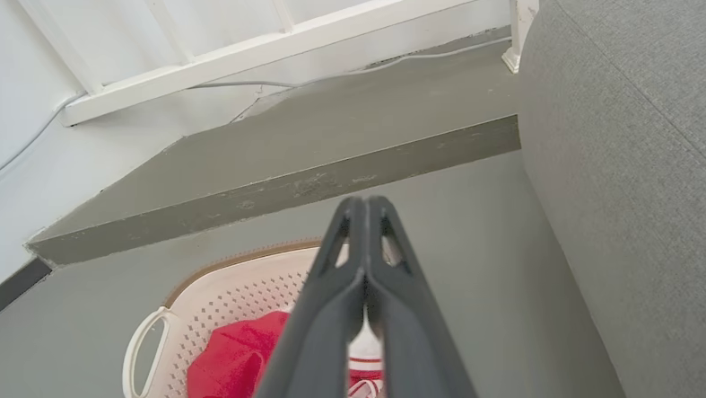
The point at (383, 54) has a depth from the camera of 101 centimeters.
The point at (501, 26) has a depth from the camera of 97 centimeters.
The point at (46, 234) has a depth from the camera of 86 centimeters.
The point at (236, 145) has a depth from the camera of 89 centimeters.
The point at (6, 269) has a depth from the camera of 84 centimeters.
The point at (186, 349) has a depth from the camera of 54 centimeters.
